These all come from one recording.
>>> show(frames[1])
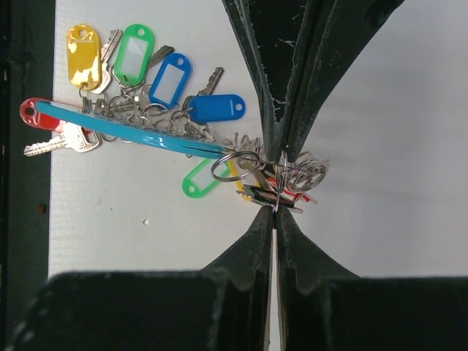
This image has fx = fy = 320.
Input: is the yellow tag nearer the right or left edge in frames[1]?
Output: Left.
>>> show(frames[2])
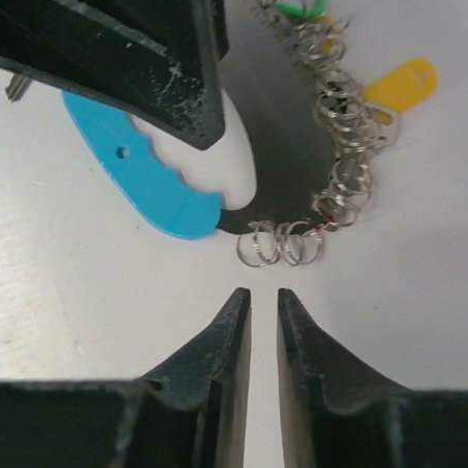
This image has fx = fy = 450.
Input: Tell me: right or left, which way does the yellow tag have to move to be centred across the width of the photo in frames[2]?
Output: Left.
